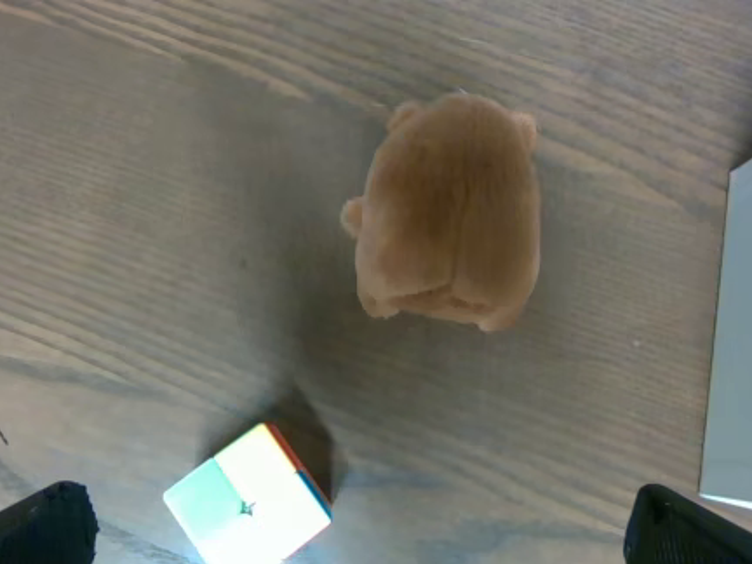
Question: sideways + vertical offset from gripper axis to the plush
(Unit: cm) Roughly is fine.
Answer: To face the plush head-on, the hand should translate 4 centimeters right and 0 centimeters up.

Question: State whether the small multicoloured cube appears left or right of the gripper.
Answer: The small multicoloured cube lies to the gripper's left.

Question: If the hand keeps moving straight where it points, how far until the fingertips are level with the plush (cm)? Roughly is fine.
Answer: Along where the gripper points, the separation between its tips and the plush is 15 centimeters.

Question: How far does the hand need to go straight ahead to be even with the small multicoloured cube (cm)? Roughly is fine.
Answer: For the fingertips to be even with the small multicoloured cube, the arm must advance 10 centimeters.

